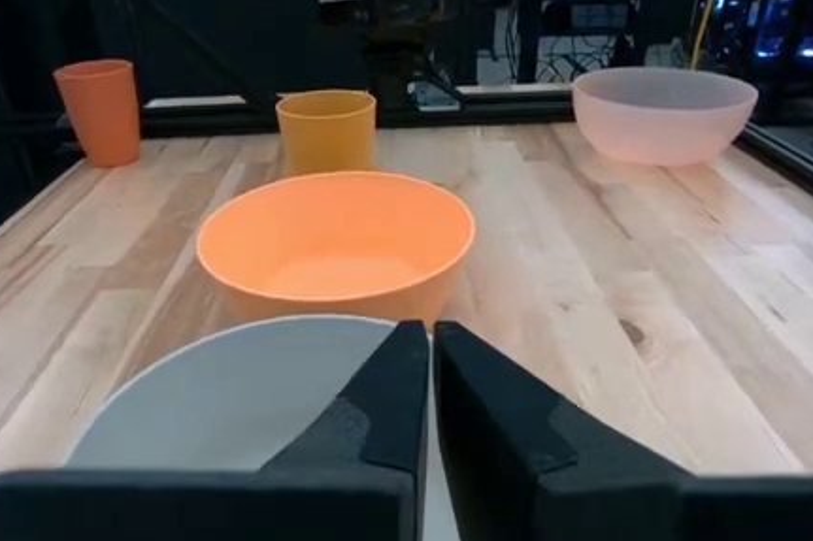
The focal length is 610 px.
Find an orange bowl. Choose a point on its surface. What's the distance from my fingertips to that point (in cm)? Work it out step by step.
Where the fingertips would meet: pixel (429, 343), depth ≈ 10.9 cm
Orange bowl: pixel (334, 242), depth ≈ 45.3 cm
Forward = object depth - fingertip depth = 45.3 - 10.9 = 34.4 cm
Right of the fingertips ≈ -3.7 cm
Down from the fingertips ≈ -1.7 cm
Distance = √(forward² + right² + down²) = √(34.4² + (-3.7)² + (-1.7)²) = 34.6 cm
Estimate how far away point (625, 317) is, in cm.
38.8
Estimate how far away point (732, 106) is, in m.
0.55
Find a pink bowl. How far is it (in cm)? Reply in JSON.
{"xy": [661, 117], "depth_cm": 56.6}
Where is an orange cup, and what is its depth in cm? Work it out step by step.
Pixel: (95, 83)
Edges: (92, 61), (108, 167)
Span in pixels = √((108 - 92)² + (167 - 61)²) = 107 px
Actual span ≈ 12.0 cm
Depth = focal length · actual span / span in pixels = 610 · 12.0 / 107 = 68.4 cm
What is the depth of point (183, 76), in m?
0.90
